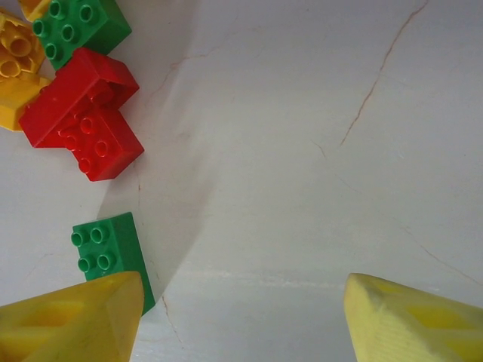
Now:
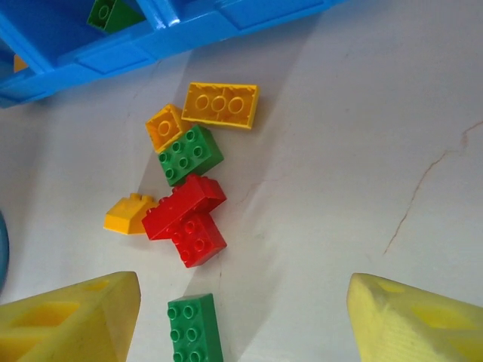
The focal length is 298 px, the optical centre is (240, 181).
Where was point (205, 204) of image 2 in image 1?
[109, 93]
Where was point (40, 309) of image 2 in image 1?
on the gripper
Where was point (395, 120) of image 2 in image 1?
out of view
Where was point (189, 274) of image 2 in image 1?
[101, 190]
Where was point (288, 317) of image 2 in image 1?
[224, 232]
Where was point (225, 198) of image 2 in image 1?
[137, 87]
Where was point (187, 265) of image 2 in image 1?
[91, 178]
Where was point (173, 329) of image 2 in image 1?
[82, 258]
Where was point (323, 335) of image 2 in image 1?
[265, 248]
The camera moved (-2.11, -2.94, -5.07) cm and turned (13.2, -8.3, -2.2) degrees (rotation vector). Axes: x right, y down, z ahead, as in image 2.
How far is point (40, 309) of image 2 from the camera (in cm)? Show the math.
Same point in image 1: it moves with the camera, so can't triangulate
Depth: about 7.0 cm
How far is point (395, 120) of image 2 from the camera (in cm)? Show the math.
Same point in image 1: out of view, so can't triangulate
Depth: about 19.1 cm
